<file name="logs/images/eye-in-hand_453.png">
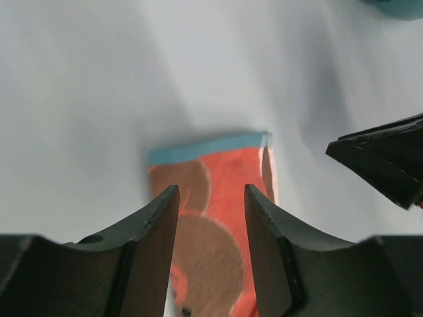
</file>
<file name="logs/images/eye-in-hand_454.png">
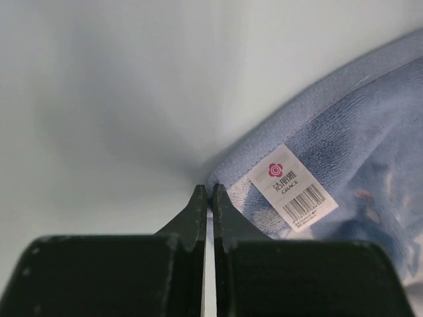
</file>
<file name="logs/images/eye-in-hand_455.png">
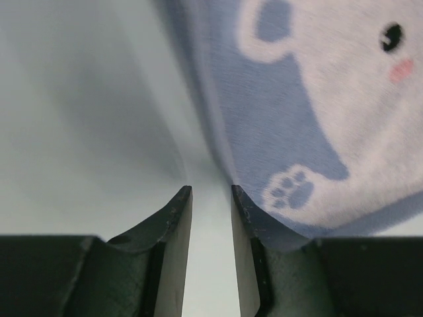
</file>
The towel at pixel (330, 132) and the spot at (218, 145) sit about 6.7 cm from each other.
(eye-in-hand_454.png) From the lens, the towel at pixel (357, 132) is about 16.3 cm away.
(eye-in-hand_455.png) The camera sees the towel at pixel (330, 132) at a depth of 15.0 cm.
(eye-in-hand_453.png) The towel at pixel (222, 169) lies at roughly 24.4 cm from the camera.
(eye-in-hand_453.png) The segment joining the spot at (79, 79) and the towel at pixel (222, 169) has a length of 14.4 cm.
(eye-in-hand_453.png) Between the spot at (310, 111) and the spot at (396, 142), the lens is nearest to the spot at (396, 142).
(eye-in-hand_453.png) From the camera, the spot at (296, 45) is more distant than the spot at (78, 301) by 22.0 cm.
